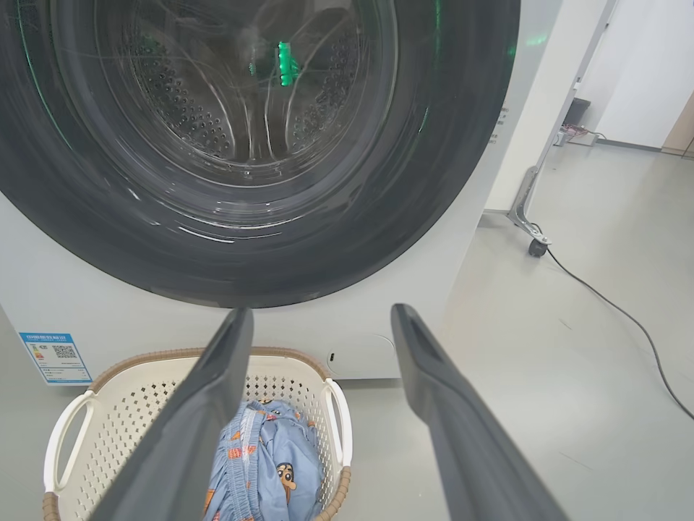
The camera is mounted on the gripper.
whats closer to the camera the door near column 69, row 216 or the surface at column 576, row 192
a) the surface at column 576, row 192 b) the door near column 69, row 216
b

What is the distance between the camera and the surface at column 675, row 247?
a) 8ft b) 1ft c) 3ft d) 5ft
d

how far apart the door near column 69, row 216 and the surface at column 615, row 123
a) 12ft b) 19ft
a

